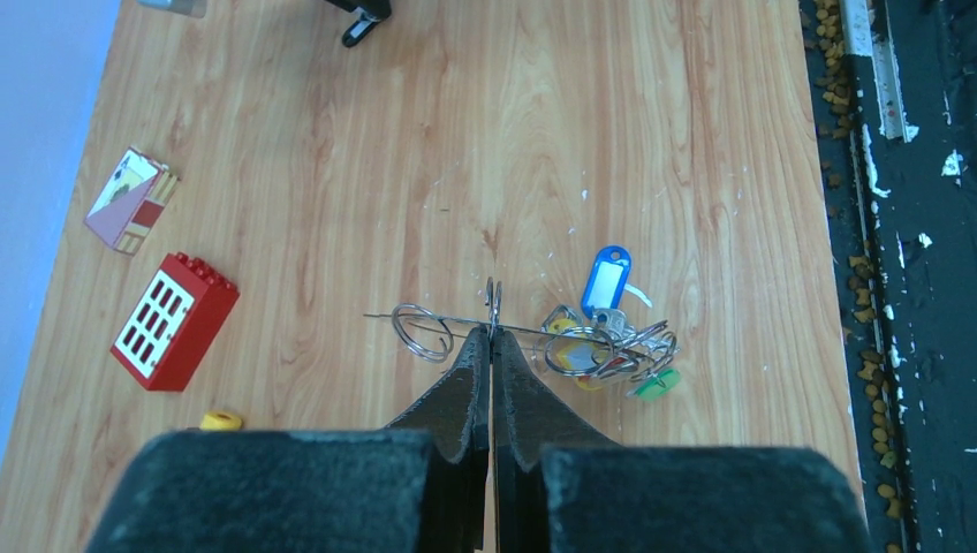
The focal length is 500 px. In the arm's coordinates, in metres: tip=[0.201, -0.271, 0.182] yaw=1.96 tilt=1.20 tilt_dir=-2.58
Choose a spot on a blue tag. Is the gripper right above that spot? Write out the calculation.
Blue tag: pixel (612, 262)
Where the gripper would land: (603, 382)
Error right in the picture ≈ 0.010 m
Error up in the picture ≈ 0.070 m
Picture right, in the arm's axes = (cos(yaw), sin(yaw)) = (cos(1.96), sin(1.96)) = (-0.379, 0.925)
Picture up, in the arm's axes = (-sin(yaw), cos(yaw)) = (-0.925, -0.379)
Move = error right × picture right + error up × picture up = 0.010 × (-0.379, 0.925) + 0.070 × (-0.925, -0.379) = (-0.069, -0.017) m
Target = tip + move = (0.201, -0.271) + (-0.069, -0.017) = (0.132, -0.288) m
Length of the move = √((-0.069)² + (-0.017)²) = 0.071 m
Lined up (within 0.02 m)? 0.071 ≥ 0.02, so no
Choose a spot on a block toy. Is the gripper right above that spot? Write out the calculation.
Block toy: pixel (188, 298)
Where the gripper would land: (603, 382)
Error right in the picture ≈ -0.317 m
Error up in the picture ≈ 0.066 m
Picture right, in the arm's axes = (cos(yaw), sin(yaw)) = (cos(1.96), sin(1.96)) = (-0.379, 0.925)
Picture up, in the arm's axes = (-sin(yaw), cos(yaw)) = (-0.925, -0.379)
Move = error right × picture right + error up × picture up = -0.317 × (-0.379, 0.925) + 0.066 × (-0.925, -0.379) = (0.059, -0.318) m
Target = tip + move = (0.201, -0.271) + (0.059, -0.318) = (0.260, -0.589) m
Length of the move = √(0.059² + (-0.318)²) = 0.323 m
Lined up (within 0.02 m)? 0.323 ≥ 0.02, so no
